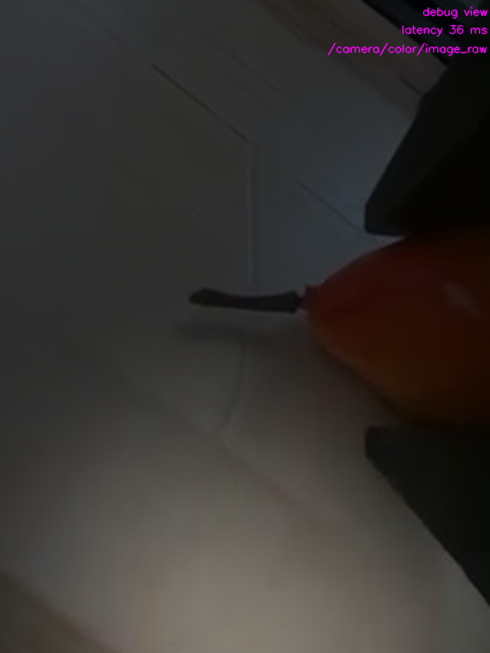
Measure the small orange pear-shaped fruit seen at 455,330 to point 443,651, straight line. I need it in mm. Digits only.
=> 37
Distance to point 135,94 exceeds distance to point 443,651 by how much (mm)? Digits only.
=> 28
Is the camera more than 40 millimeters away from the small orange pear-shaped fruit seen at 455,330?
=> yep
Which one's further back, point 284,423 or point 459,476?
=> point 284,423
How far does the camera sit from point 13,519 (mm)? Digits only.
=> 78
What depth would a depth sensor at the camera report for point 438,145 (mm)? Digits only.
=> 82
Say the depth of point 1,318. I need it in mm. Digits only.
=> 88
